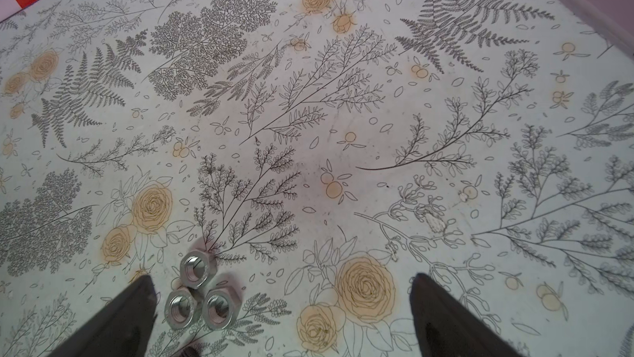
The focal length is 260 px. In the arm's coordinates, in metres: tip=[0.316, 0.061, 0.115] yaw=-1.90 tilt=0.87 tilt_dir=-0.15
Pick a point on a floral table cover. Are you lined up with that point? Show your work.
Floral table cover: at (312, 95)
Spot straight below the gripper: (314, 274)
Error right in the image ~ 0.004 m
Error up in the image ~ 0.137 m
Image right, in the arm's axes = (cos(yaw), sin(yaw)) = (cos(-1.90), sin(-1.90)) = (-0.323, -0.946)
Image up, in the arm's axes = (-sin(yaw), cos(yaw)) = (0.946, -0.323)
Move = error right * image right + error up * image up = 0.004 * (-0.323, -0.946) + 0.137 * (0.946, -0.323) = (0.128, -0.048) m
Goal = tip + move = (0.316, 0.061) + (0.128, -0.048) = (0.444, 0.013) m
Length of the move = sqrt(0.128**2 + (-0.048)**2) = 0.137 m
Lined up (within 0.02 m)? 0.137 >= 0.02, so no
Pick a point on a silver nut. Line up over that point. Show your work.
Silver nut: at (221, 307)
Spot straight below the gripper: (314, 274)
Error right in the image ~ -0.069 m
Error up in the image ~ -0.021 m
Image right, in the arm's axes = (cos(yaw), sin(yaw)) = (cos(-1.90), sin(-1.90)) = (-0.323, -0.946)
Image up, in the arm's axes = (-sin(yaw), cos(yaw)) = (0.946, -0.323)
Move = error right * image right + error up * image up = -0.069 * (-0.323, -0.946) + (-0.021) * (0.946, -0.323) = (0.002, 0.072) m
Goal = tip + move = (0.316, 0.061) + (0.002, 0.072) = (0.318, 0.133) m
Length of the move = sqrt(0.002**2 + 0.072**2) = 0.072 m
Lined up before moving (within 0.02 m)? 0.072 >= 0.02, so no
